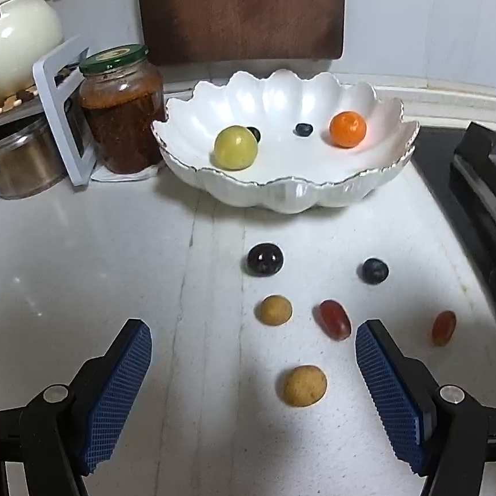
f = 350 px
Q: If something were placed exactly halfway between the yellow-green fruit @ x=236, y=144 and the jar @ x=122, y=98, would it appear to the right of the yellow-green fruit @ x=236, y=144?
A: no
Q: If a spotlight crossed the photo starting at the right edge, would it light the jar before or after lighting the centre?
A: after
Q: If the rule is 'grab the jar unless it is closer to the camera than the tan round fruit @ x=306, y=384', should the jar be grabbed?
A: yes
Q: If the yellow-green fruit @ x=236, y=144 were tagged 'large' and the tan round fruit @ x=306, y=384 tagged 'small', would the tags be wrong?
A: no
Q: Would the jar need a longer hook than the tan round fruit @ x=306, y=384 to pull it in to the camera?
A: yes
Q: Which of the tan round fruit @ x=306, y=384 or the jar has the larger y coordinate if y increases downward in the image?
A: the tan round fruit
